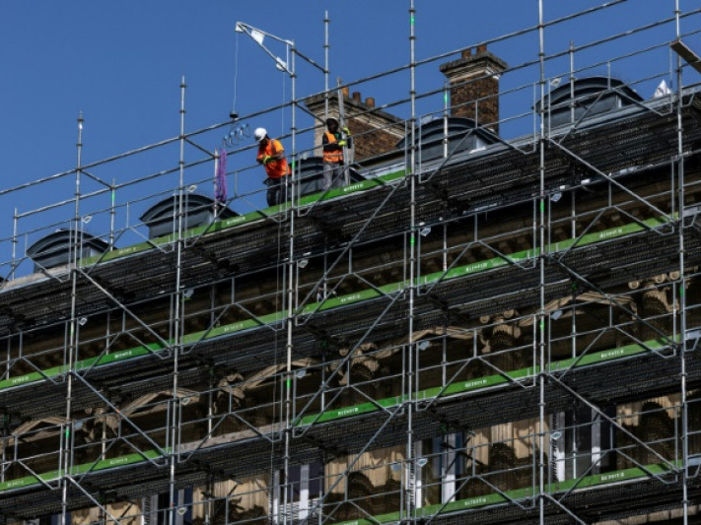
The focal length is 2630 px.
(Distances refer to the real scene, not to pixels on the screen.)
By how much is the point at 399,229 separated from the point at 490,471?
507 centimetres

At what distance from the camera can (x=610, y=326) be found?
45.4 metres

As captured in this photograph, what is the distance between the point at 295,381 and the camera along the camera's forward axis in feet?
162

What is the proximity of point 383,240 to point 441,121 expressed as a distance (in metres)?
2.51

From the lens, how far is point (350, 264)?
4941cm

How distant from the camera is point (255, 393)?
2006 inches

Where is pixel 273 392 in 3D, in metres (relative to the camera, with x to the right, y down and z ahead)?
(-1.48, 2.50, 50.55)

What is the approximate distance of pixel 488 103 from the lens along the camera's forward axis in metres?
56.5

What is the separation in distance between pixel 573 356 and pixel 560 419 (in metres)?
1.74

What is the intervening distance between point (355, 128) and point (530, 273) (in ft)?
46.1

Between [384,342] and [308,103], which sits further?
[308,103]

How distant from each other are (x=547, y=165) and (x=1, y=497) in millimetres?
13127

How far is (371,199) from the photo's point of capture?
161 feet

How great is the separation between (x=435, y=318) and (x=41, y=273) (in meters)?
10.5

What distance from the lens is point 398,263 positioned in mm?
49146

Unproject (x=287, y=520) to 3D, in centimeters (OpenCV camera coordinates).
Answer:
(-116, 474, 4833)

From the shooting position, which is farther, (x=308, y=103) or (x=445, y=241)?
(x=308, y=103)

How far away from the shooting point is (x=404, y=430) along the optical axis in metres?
47.1

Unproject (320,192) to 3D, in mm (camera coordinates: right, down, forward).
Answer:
(-567, -1342, 50497)

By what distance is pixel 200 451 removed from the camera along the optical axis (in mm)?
49024
